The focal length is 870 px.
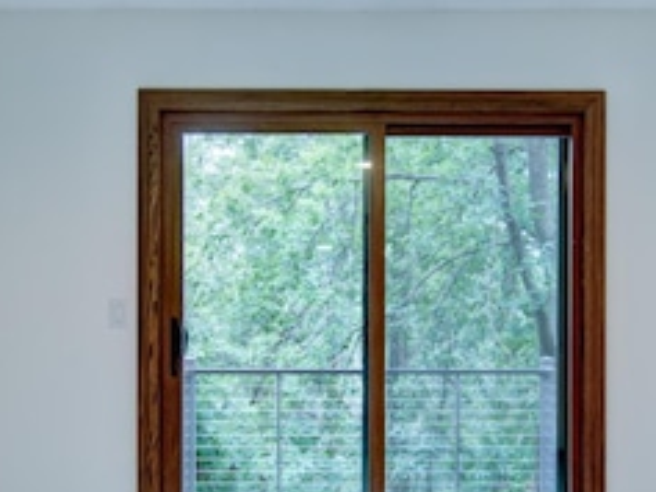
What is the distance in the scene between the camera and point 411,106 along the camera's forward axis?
357 centimetres

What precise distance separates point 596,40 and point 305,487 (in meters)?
2.22

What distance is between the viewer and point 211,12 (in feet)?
12.0

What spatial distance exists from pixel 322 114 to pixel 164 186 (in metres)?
0.70

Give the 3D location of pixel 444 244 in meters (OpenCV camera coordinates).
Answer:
(0.49, 0.00, 3.65)

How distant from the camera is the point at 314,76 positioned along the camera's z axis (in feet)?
11.8

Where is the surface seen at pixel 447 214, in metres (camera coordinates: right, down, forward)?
(0.51, -0.12, 3.66)

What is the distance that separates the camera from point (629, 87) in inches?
140

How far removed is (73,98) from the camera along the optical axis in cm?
363

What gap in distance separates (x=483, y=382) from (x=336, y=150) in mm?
1153

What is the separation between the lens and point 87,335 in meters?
3.52

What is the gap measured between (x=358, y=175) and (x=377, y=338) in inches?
26.8

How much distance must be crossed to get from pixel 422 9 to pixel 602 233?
1154 mm

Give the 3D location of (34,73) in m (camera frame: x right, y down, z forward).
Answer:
(-1.17, -0.68, 3.65)

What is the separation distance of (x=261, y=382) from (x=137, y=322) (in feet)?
1.90

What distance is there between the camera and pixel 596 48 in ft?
11.7

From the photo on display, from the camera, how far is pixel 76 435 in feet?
11.4

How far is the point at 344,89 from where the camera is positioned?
358cm
